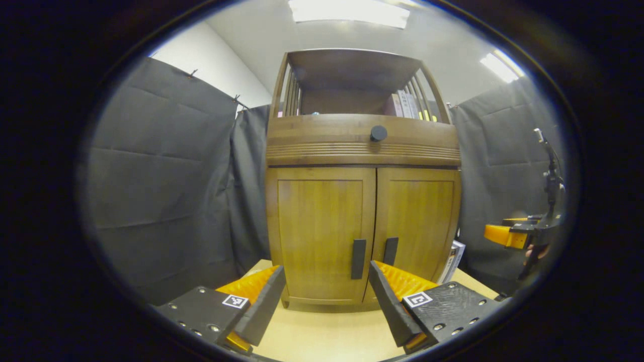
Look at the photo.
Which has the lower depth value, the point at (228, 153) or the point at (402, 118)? The closer one is the point at (402, 118).
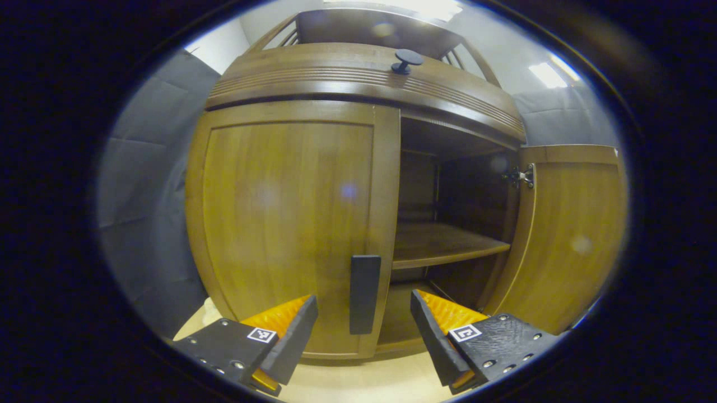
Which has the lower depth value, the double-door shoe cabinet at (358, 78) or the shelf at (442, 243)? The closer one is the double-door shoe cabinet.
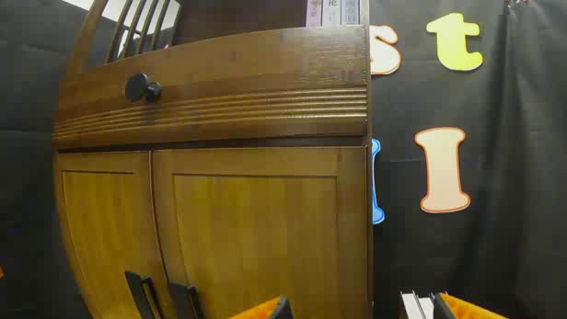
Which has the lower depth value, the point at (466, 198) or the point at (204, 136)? The closer one is the point at (204, 136).
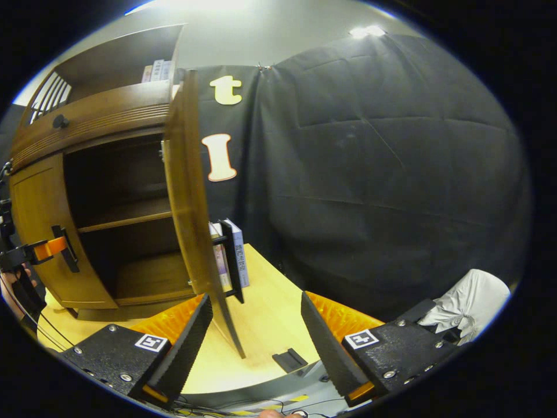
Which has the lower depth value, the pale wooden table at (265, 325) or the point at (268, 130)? The closer one is the pale wooden table at (265, 325).
